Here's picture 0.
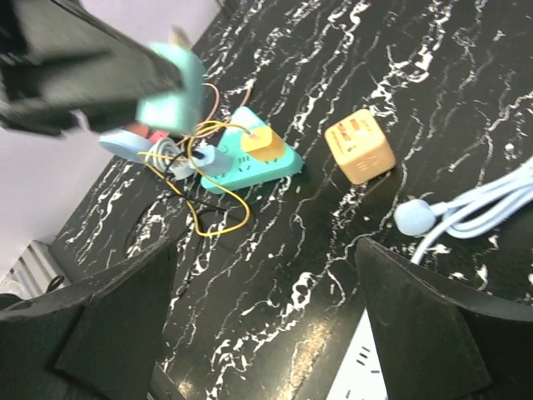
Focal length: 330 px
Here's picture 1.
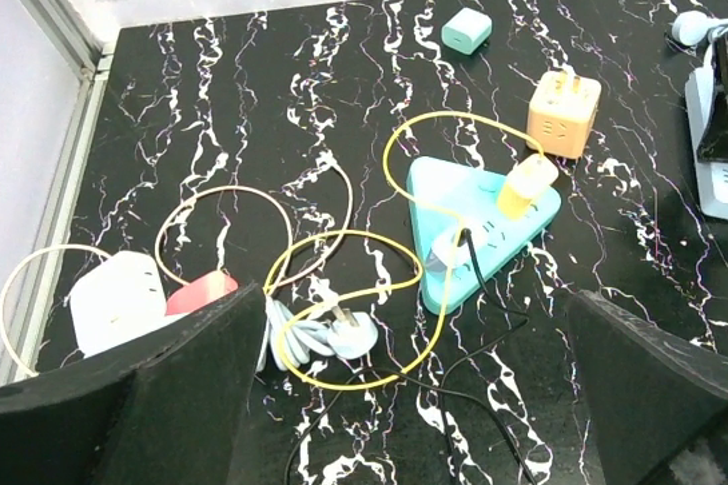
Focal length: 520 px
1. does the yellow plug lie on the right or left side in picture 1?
right
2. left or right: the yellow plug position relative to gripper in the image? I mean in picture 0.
right
